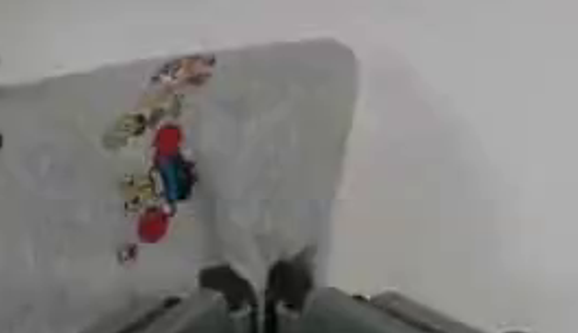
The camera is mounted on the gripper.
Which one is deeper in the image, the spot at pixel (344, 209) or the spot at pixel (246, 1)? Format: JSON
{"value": "spot at pixel (246, 1)"}
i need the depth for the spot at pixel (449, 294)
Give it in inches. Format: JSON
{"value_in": 9.0}
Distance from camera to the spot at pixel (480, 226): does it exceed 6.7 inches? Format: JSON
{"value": true}
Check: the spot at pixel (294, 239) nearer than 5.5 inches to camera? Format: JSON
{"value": false}
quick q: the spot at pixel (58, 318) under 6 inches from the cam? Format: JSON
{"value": false}
